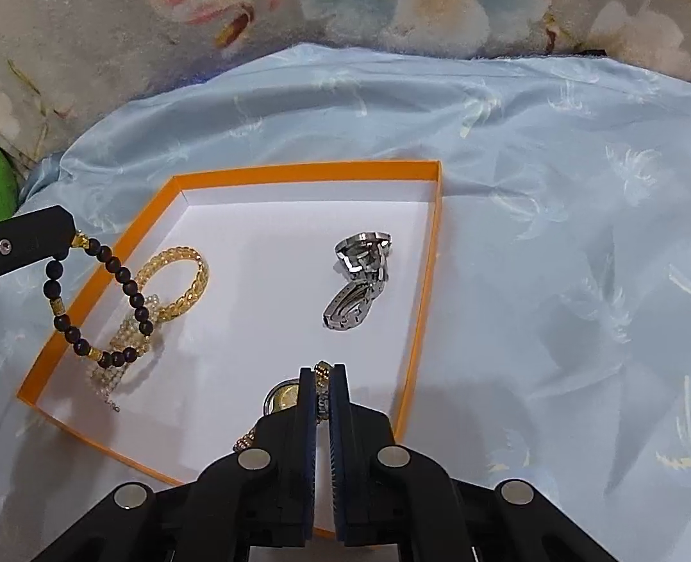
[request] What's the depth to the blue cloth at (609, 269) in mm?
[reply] The picture puts the blue cloth at (609, 269) at a depth of 176 mm.
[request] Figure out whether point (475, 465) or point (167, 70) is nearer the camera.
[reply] For point (167, 70) versus point (475, 465), closer to the camera is point (475, 465).
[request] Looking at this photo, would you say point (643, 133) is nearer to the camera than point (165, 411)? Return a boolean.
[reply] false
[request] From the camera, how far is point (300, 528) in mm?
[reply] From where the picture was taken, point (300, 528) is about 64 mm away.
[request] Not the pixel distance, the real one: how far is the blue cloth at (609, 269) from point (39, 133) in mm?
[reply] Taking depth into account, the blue cloth at (609, 269) and point (39, 133) are 637 mm apart.
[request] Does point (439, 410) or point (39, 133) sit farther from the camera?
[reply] Given point (439, 410) and point (39, 133), the farther one from the lens is point (39, 133).
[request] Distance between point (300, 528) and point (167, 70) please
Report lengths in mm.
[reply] The distance separating point (300, 528) and point (167, 70) is roughly 433 mm.
